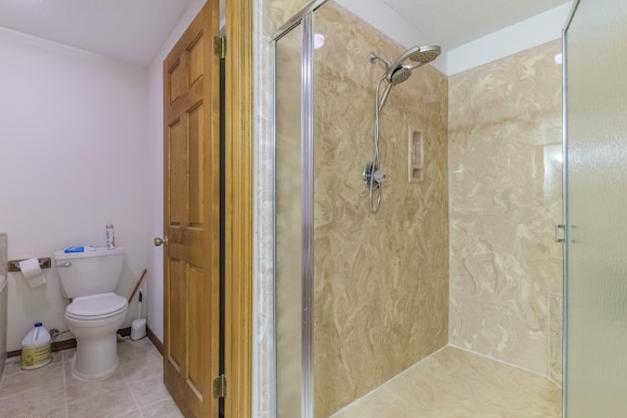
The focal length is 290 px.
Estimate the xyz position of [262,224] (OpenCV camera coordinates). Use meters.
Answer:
(-0.20, 0.06, 1.12)

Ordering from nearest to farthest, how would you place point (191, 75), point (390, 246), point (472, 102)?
point (191, 75), point (390, 246), point (472, 102)

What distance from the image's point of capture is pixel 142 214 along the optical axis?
8.13 feet

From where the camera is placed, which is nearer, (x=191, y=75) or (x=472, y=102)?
(x=191, y=75)

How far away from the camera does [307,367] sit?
3.47ft

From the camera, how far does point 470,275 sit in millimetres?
2039

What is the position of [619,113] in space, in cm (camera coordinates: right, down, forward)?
(71, -22, 71)

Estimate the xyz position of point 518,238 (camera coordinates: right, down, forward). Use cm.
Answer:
(126, 19, 185)

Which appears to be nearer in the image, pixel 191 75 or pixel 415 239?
pixel 191 75

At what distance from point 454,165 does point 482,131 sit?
0.88 ft

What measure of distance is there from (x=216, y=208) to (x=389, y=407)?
4.28 feet

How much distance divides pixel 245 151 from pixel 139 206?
1845mm

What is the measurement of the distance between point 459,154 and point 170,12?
6.85 ft

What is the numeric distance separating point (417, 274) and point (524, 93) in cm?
127

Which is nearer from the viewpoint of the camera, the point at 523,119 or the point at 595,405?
the point at 595,405

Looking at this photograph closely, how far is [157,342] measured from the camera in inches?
84.5

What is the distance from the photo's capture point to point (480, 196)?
2.01m

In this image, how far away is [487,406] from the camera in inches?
59.2

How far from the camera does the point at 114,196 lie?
235cm

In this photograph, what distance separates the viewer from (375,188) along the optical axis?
63.2 inches

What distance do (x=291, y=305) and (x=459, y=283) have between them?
148 centimetres

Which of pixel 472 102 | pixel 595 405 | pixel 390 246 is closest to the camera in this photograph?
pixel 595 405

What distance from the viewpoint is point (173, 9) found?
1.76 meters
